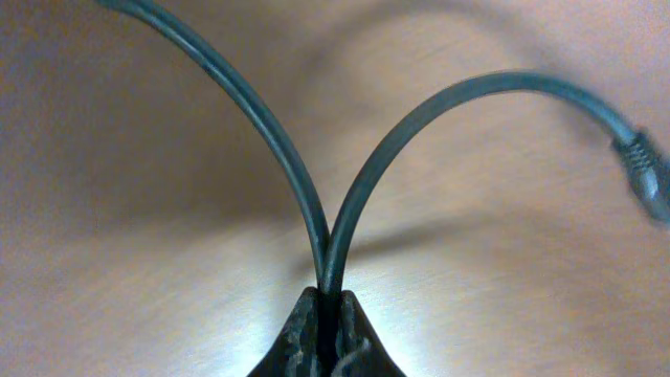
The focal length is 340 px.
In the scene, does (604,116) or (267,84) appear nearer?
(267,84)

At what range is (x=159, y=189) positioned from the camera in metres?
0.112

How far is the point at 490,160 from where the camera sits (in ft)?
0.455

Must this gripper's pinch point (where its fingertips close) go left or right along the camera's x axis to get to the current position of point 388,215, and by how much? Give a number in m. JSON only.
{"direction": "right", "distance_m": 0.022}

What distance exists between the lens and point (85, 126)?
4.16 inches

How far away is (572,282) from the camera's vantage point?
0.154 m

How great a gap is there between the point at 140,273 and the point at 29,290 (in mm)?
32

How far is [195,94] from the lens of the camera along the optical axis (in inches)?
4.41

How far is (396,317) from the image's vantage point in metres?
0.135

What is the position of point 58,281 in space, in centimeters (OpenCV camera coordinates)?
(-8.8, 3.0, 10.8)

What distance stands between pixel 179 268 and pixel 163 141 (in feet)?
0.141

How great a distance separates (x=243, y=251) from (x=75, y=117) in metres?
0.068

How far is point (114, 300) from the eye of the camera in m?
0.112

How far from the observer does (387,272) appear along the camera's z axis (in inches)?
5.22

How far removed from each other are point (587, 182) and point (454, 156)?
6.8 centimetres

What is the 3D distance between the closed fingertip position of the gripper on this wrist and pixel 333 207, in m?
0.041

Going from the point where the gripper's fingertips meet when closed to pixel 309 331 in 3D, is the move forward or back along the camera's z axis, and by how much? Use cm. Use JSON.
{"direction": "back", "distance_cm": 2.5}

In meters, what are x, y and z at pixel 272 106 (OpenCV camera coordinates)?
(-0.021, -0.028, 0.118)

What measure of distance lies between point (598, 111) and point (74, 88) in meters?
0.197

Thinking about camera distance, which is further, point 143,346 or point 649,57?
point 649,57

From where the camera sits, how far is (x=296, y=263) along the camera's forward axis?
124 mm

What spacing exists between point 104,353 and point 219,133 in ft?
0.273

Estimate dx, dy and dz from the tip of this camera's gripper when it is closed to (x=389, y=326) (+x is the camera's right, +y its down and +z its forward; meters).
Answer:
(0.023, 0.020, 0.040)

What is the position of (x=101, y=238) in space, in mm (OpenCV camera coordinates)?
(-75, 17, 109)

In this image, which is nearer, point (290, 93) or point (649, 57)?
point (290, 93)
